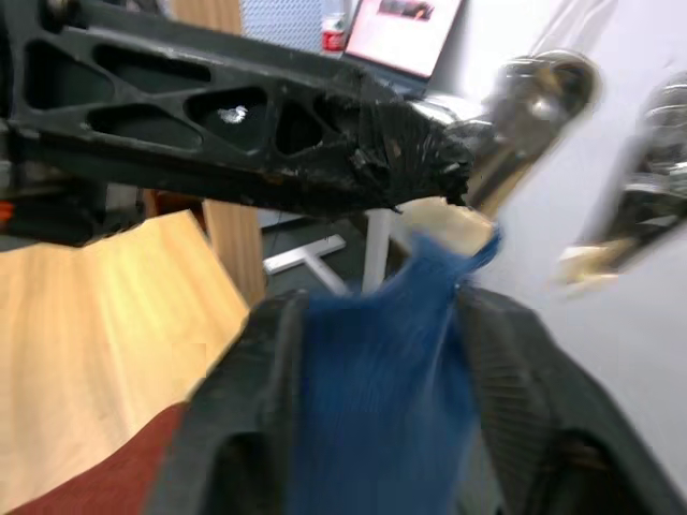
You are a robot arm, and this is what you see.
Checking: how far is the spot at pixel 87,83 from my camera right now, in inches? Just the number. 2.8
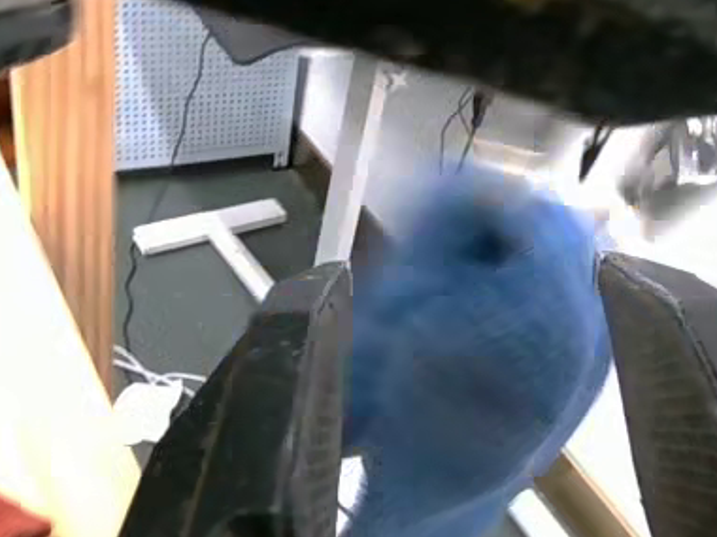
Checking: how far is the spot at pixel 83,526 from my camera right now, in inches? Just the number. 10.7
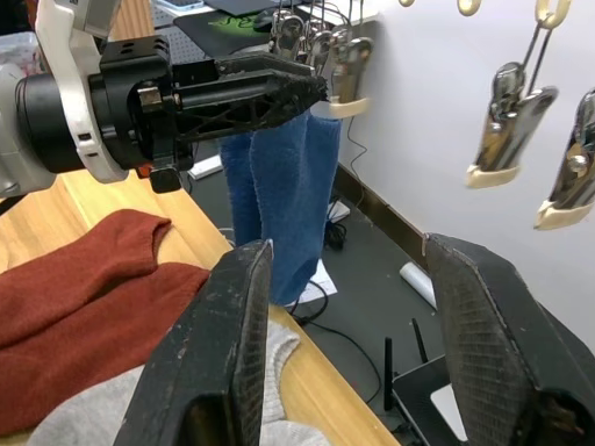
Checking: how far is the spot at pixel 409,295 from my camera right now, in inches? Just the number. 46.4
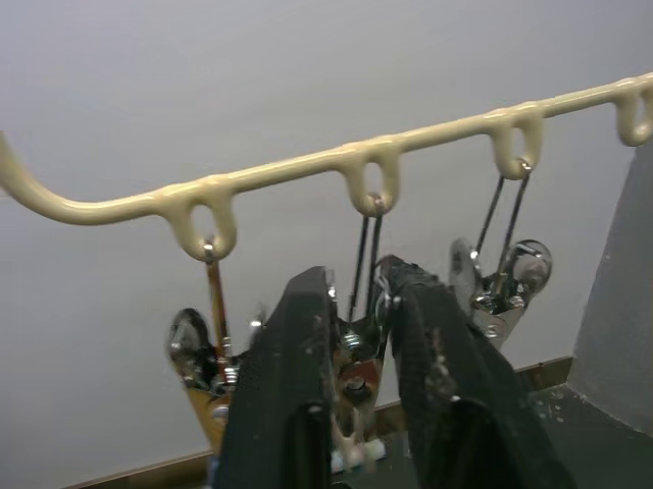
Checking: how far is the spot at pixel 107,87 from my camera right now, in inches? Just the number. 22.8
